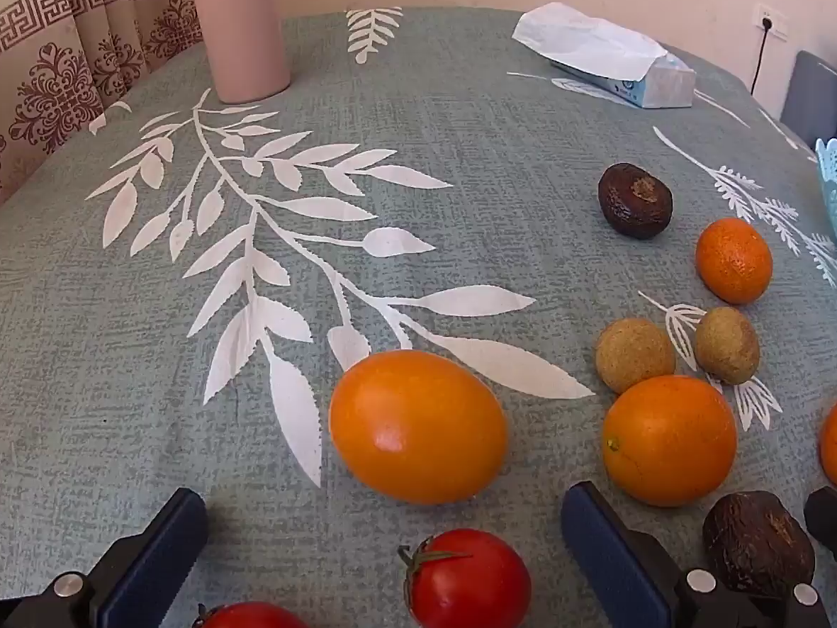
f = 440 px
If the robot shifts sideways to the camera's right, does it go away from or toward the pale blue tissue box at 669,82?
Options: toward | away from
toward
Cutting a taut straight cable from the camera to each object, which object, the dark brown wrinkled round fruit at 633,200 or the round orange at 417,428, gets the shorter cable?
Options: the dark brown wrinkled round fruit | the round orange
the round orange
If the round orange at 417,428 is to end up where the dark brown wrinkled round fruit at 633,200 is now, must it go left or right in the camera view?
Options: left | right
right
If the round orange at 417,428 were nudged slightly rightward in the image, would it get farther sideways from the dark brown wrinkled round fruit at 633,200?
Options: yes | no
no
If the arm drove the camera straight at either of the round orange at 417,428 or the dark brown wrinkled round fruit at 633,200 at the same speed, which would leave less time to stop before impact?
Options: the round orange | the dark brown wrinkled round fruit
the round orange
